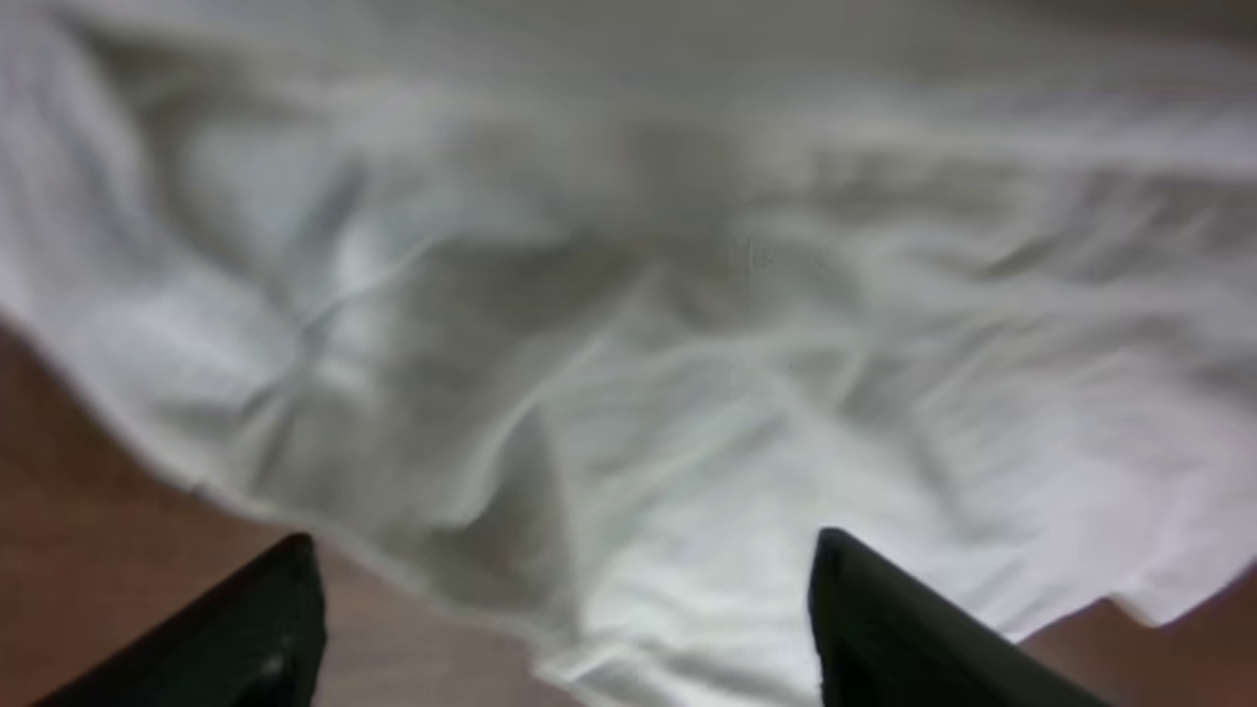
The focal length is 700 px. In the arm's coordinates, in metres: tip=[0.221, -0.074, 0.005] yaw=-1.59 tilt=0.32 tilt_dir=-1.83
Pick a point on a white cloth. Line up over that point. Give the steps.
White cloth: at (591, 321)
Spot straight below the gripper: (530, 475)
Offset right in the picture ≈ 0.010 m
Offset up in the picture ≈ 0.027 m
Picture right, in the arm's axes = (cos(yaw), sin(yaw)) = (cos(-1.59), sin(-1.59)) = (-0.019, -1.000)
Picture up, in the arm's axes = (-sin(yaw), cos(yaw)) = (1.000, -0.019)
Move = offset right * picture right + offset up * picture up = 0.010 * (-0.019, -1.000) + 0.027 * (1.000, -0.019) = (0.027, -0.011) m
Goal = tip + move = (0.221, -0.074) + (0.027, -0.011) = (0.248, -0.085) m
Length of the move = sqrt(0.027^2 + (-0.011)^2) = 0.029 m
Lined up before moving (within 0.02 m)? 0.029 >= 0.02, so no
